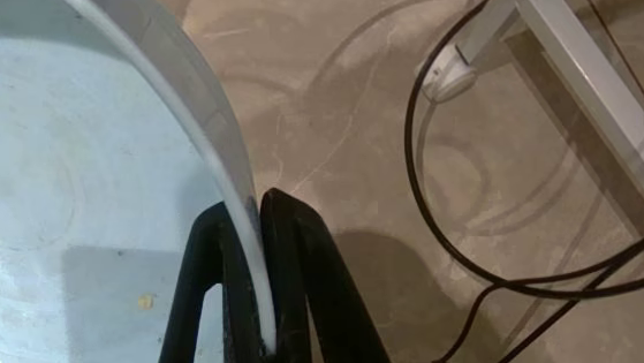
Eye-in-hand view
which one closer to camera, the surface at column 614, row 182 or the surface at column 560, row 30? Answer in JSON.
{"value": "surface at column 560, row 30"}
which one closer to camera, the surface at column 567, row 38 or the surface at column 590, row 190? Answer in JSON.
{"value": "surface at column 567, row 38"}
what is distance of the surface at column 517, row 135 to the camera
(in mm) No need to be exact. Answer in JSON.
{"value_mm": 702}
Please determine how far apart the surface at column 408, row 164 and the surface at column 567, row 38 are. (in mm) No need to be exact. Answer in JSON.
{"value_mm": 175}
Tell me how far it is between the surface at column 455, row 90 and the surface at column 614, row 182. (in mm) No need to be exact. Answer in JSON.
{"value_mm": 161}
Checking: how far is the surface at column 455, row 90 from my camera right now? (in mm) No need to be exact. Answer in JSON.
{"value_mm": 688}
What distance separates the surface at column 408, row 164 from the camera? (in mm) No need to be exact. Answer in JSON.
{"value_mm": 685}
